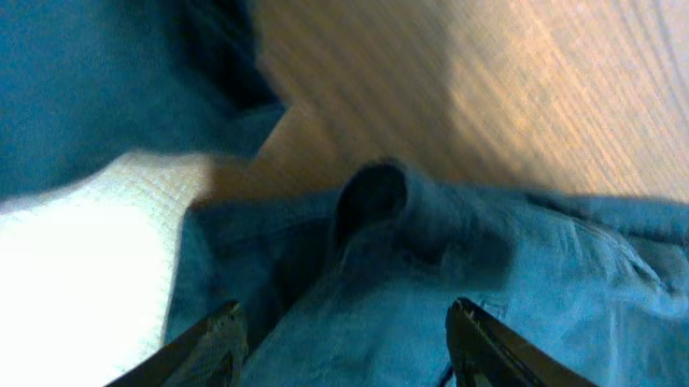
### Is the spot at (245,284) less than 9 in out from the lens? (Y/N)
Y

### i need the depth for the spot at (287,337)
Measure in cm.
15.0 cm

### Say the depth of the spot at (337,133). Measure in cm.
15.9 cm

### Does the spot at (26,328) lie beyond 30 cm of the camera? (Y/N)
N

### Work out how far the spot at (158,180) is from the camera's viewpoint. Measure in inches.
5.3 in

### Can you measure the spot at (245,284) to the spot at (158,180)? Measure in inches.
2.1 in

